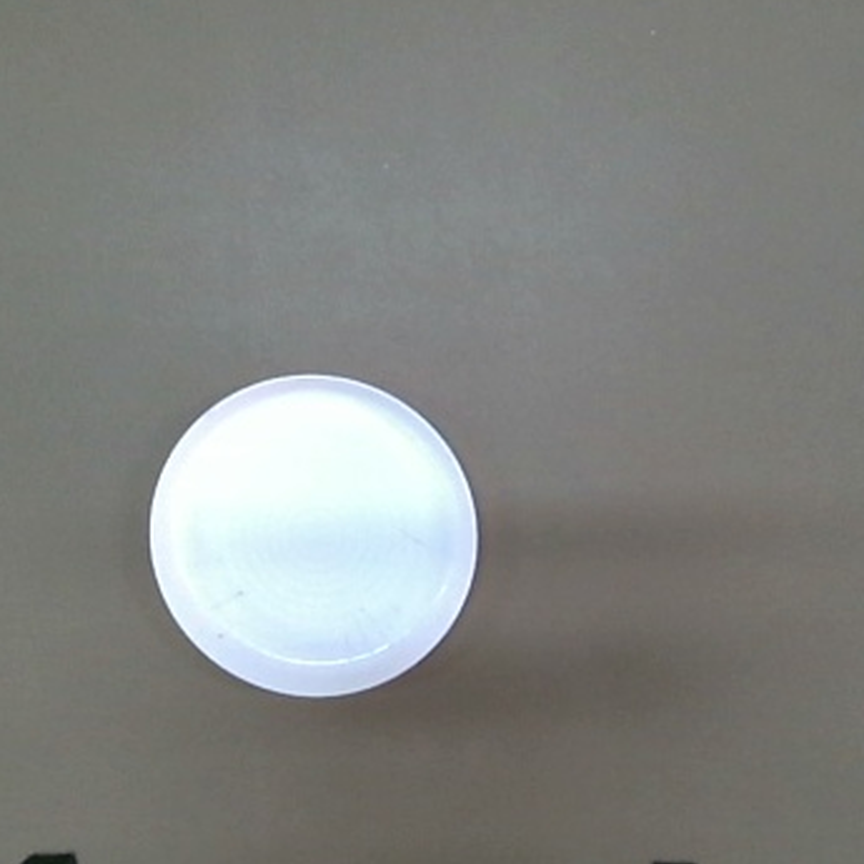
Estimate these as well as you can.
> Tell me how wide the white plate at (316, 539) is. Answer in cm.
approx. 18.7 centimeters
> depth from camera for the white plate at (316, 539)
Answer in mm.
approx. 564 millimeters
